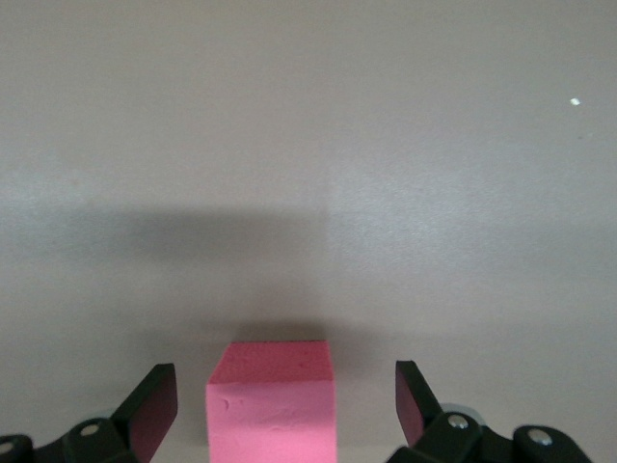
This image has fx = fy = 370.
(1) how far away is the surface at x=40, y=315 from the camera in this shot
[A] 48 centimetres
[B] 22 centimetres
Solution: B
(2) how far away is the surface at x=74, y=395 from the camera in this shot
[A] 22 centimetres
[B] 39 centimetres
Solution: A
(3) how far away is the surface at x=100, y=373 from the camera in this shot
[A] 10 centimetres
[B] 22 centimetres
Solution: B
